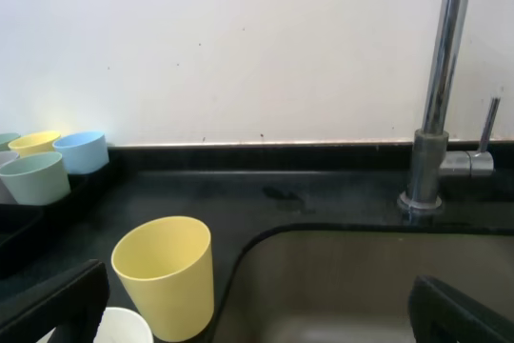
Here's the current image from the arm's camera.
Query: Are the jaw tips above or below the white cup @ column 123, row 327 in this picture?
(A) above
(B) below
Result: A
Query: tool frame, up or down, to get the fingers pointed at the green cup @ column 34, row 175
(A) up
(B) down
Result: B
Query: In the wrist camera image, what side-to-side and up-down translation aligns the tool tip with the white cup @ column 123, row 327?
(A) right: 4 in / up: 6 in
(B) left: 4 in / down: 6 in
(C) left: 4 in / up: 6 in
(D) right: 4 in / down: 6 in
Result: B
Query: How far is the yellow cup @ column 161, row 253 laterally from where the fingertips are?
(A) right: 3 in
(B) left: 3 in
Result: B
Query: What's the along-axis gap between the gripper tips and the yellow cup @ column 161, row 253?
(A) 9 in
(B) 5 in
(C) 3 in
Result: B
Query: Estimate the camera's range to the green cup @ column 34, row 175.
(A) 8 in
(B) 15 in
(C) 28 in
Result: B
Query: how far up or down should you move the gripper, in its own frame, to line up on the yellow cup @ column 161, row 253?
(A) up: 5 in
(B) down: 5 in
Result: B
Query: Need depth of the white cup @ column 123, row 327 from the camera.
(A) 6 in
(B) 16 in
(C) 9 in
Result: C
